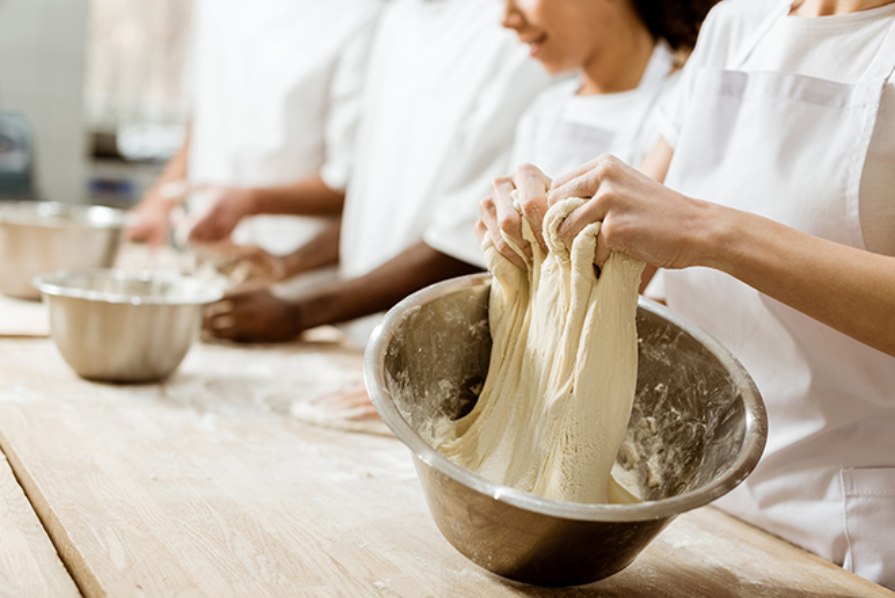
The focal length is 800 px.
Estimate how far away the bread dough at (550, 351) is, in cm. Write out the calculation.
Edges: (573, 197), (558, 500)
Physical size ~ 30.9 cm
Apparent size = sqrt((573 - 558)**2 + (500 - 197)**2) = 303 px
Depth = focal length * physical size / apparent size = 800 * 30.9 / 303 = 81.6 cm
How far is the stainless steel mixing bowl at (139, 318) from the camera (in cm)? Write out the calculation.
Edges: (32, 280), (218, 298)
Physical size ~ 29.3 cm
Apparent size = sqrt((218 - 32)**2 + (298 - 280)**2) = 187 px
Depth = focal length * physical size / apparent size = 800 * 29.3 / 187 = 125.3 cm
